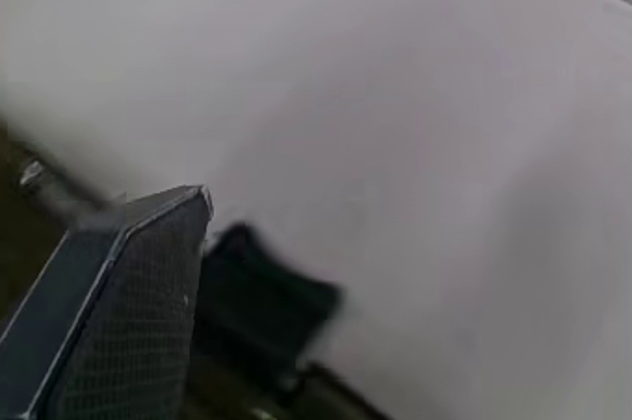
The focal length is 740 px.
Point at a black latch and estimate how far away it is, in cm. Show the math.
Pixel: (257, 303)
Endpoints: (225, 356), (284, 264)
Apparent span = sqrt((284 - 225)^2 + (356 - 264)^2) = 109 px
True span: about 2.6 cm
Depth = focal length * true span / apparent span = 740 * 2.6 / 109 = 17.7 cm
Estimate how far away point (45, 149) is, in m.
0.187
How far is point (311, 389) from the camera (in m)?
0.161
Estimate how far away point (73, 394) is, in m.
0.061
